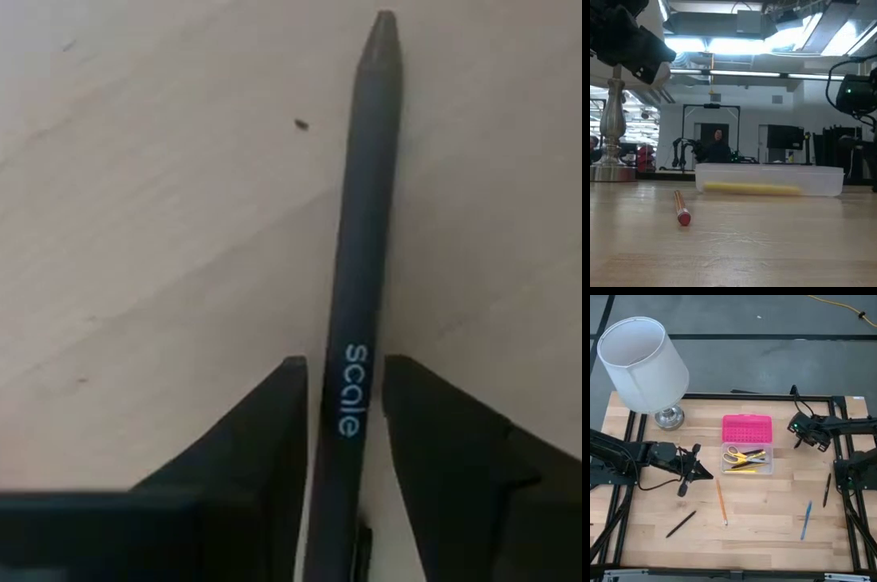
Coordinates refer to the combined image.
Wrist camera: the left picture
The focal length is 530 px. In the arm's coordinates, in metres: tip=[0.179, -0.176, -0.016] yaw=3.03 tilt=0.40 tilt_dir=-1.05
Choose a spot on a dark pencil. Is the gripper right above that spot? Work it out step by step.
Dark pencil: at (356, 307)
Going straight down, the gripper lands at: (359, 378)
Offset right in the image: about 0.000 m
Offset up in the image: about 0.015 m
Image right, in the arm's axes = (cos(yaw), sin(yaw)) = (cos(3.03), sin(3.03)) = (-0.994, 0.111)
Image up, in the arm's axes = (-sin(yaw), cos(yaw)) = (-0.111, -0.994)
Move = offset right * image right + offset up * image up = 0.000 * (-0.994, 0.111) + 0.015 * (-0.111, -0.994) = (-0.002, -0.015) m
Target = tip + move = (0.179, -0.176) + (-0.002, -0.015) = (0.177, -0.191) m
Length of the move = sqrt((-0.002)^2 + (-0.015)^2) = 0.015 m
Lined up (within 0.02 m)? 0.015 < 0.02, so yes
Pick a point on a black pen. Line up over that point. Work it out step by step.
Black pen: at (359, 242)
Going straight down, the gripper lands at: (359, 378)
Offset right in the image: about 0.001 m
Offset up in the image: about 0.027 m
Image right, in the arm's axes = (cos(yaw), sin(yaw)) = (cos(3.03), sin(3.03)) = (-0.994, 0.111)
Image up, in the arm's axes = (-sin(yaw), cos(yaw)) = (-0.111, -0.994)
Move = offset right * image right + offset up * image up = 0.001 * (-0.994, 0.111) + 0.027 * (-0.111, -0.994) = (-0.004, -0.027) m
Target = tip + move = (0.179, -0.176) + (-0.004, -0.027) = (0.175, -0.203) m
Length of the move = sqrt((-0.004)^2 + (-0.027)^2) = 0.027 m
Lined up already (within 0.02 m)? 0.027 >= 0.02, so no
